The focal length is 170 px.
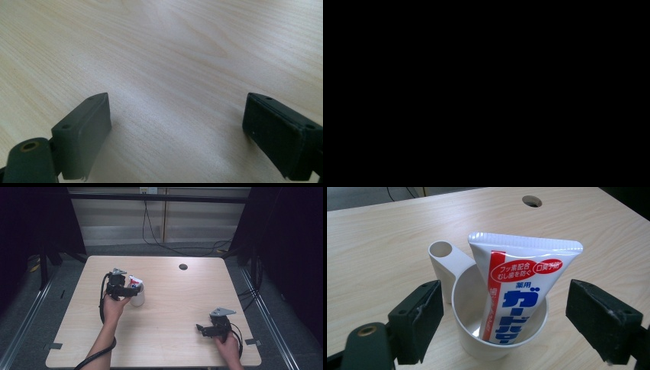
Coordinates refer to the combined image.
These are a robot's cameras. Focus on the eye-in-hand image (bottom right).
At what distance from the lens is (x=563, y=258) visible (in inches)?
3.62

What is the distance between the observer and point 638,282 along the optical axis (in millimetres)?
288

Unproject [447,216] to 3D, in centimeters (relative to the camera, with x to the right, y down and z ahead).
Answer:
(-8.0, -12.2, 32.4)

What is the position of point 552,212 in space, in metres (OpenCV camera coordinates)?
(0.145, -0.151, 0.375)

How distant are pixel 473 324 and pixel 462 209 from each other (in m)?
0.243

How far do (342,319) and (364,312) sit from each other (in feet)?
0.076

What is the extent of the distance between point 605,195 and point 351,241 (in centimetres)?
59.8

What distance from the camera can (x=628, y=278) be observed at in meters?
0.290

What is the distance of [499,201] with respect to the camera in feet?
1.221

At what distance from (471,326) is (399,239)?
0.193m

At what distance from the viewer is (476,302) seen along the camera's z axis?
0.190 meters

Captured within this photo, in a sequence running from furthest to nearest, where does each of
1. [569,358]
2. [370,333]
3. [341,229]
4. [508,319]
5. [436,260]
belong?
[341,229] → [569,358] → [436,260] → [508,319] → [370,333]

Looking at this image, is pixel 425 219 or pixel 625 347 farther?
pixel 425 219

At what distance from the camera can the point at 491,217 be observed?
337 mm

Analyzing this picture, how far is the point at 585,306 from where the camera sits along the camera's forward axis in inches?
3.20

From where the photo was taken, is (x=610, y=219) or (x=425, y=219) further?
(x=610, y=219)

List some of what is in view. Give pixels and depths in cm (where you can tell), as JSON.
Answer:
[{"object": "toothpaste tube", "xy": [517, 301], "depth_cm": 10.3}, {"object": "white cup", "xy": [489, 350]}]

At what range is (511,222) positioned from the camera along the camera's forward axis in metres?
0.337
